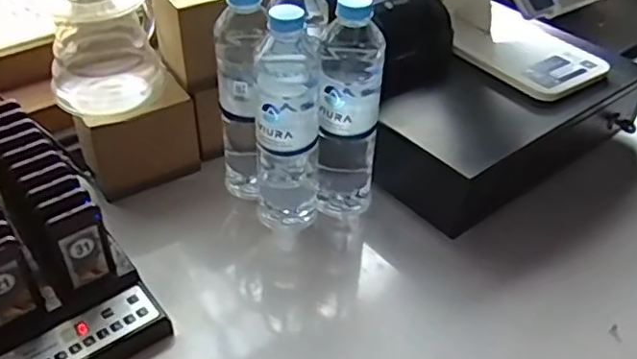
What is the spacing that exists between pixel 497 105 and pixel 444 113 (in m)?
0.061

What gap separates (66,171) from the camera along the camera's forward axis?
550 millimetres

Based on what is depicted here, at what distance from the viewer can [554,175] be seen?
0.750 metres

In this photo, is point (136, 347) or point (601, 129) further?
point (601, 129)

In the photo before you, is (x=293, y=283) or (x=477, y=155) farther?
(x=293, y=283)

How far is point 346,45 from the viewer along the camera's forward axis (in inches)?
23.68

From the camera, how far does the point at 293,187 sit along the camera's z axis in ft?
2.236

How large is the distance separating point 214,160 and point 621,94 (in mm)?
471

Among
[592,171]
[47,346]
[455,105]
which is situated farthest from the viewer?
[592,171]

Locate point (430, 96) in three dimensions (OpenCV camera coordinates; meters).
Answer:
(0.123, -0.091, 0.696)

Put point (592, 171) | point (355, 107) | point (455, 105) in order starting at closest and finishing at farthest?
point (355, 107)
point (455, 105)
point (592, 171)

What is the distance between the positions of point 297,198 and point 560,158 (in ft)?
1.077

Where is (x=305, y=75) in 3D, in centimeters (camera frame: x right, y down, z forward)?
(-1.3, -9.7, 58.2)

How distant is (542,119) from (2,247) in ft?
1.745

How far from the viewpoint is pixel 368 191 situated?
70.0cm

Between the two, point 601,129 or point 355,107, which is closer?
point 355,107

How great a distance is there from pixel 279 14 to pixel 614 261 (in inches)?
17.07

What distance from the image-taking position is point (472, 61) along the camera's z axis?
0.745 meters

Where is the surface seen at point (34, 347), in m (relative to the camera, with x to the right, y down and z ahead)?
(-0.240, 0.142, 0.514)

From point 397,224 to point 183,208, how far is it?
0.241 meters

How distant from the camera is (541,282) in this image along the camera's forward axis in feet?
2.102

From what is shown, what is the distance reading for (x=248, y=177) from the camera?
27.22 inches

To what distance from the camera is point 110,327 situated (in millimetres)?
532
